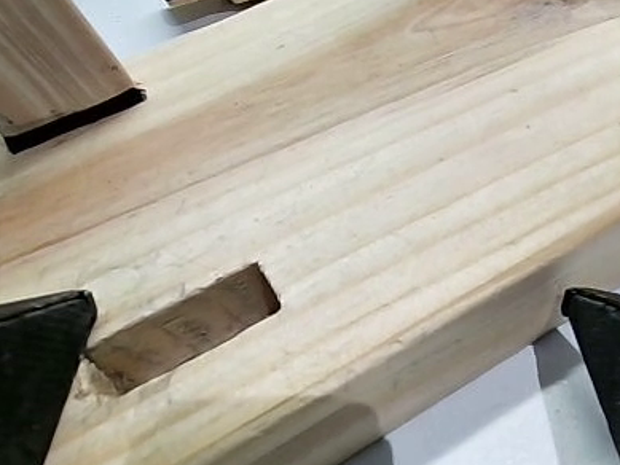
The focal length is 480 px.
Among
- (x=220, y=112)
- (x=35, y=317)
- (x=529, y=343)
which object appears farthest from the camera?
(x=220, y=112)

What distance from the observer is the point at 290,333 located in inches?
3.49

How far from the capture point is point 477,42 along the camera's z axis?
0.149m

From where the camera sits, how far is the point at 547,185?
10.4cm

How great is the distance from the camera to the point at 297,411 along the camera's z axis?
0.079m

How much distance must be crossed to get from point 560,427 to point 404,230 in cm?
5.0

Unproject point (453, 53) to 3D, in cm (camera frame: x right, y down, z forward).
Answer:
(4.2, -5.2, 14.7)

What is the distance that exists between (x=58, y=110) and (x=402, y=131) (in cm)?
10.4

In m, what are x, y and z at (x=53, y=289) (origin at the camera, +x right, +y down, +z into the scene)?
(-0.057, 0.013, 0.107)

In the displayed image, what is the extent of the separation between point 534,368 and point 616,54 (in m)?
0.087

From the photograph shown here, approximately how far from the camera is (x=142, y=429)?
0.267 feet

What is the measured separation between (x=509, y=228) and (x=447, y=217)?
0.012m

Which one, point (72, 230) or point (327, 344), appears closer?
point (327, 344)

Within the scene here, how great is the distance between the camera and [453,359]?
9.5 cm

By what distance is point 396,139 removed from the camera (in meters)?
0.124

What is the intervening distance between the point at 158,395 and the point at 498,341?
6.9cm

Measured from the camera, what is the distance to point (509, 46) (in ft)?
0.474

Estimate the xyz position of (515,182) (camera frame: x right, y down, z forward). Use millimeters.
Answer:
(44, -11, 106)

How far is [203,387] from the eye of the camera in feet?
0.276

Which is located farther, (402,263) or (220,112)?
(220,112)

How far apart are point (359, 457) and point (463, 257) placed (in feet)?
0.155

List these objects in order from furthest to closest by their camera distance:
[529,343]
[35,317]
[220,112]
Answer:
1. [220,112]
2. [529,343]
3. [35,317]

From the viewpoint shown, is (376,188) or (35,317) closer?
(35,317)
